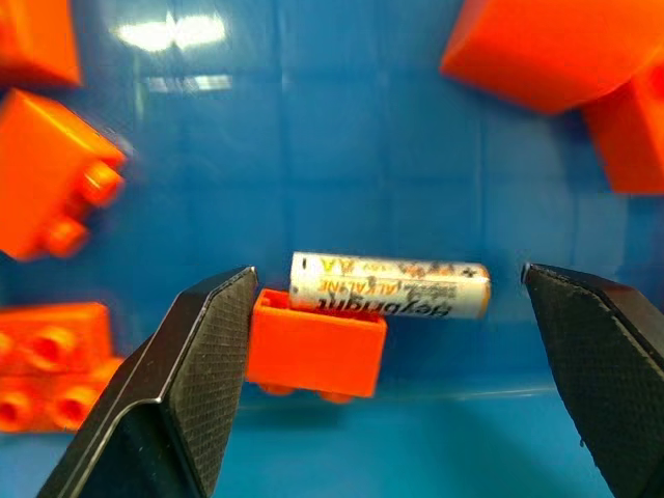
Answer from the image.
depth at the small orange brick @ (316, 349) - 96 millimetres
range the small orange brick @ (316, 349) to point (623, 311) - 61 millimetres
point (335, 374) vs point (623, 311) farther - point (335, 374)
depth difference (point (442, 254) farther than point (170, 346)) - 46 millimetres
